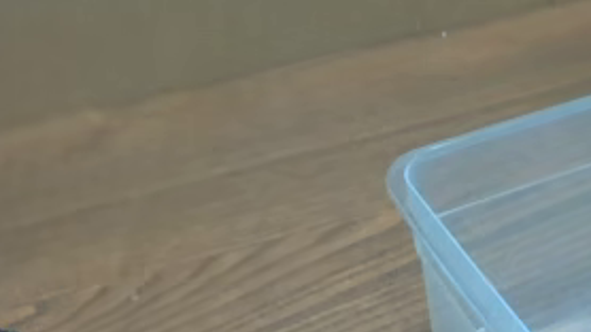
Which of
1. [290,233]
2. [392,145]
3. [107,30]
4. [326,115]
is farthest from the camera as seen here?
[107,30]

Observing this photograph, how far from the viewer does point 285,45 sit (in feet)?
2.01

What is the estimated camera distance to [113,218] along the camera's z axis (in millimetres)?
461

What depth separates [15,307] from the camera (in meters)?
0.40

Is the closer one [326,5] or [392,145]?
[392,145]

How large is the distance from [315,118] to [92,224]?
7.04 inches

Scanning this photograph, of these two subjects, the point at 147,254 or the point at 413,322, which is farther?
the point at 147,254

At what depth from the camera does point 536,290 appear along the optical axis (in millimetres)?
336

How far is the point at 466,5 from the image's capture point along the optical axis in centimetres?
62.5

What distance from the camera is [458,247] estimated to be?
225 mm

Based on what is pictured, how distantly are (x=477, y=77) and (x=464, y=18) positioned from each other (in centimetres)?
11.3

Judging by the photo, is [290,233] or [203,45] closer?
[290,233]

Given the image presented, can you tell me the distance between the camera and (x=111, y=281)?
0.41 m

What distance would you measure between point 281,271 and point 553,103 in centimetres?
24.4

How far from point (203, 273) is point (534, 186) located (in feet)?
0.63

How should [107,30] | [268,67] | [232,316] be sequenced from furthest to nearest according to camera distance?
[268,67], [107,30], [232,316]

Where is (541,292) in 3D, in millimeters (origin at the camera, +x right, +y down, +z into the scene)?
(121, 62, 335)

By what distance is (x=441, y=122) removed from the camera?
49.4 centimetres

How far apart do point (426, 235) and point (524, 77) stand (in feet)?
1.09

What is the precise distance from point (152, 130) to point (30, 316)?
0.20 meters

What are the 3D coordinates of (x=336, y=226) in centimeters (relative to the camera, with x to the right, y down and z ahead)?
(2.5, 3.6, 41.2)

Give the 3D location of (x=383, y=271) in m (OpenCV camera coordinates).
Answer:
(0.048, 0.056, 0.372)

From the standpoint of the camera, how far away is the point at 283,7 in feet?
1.95
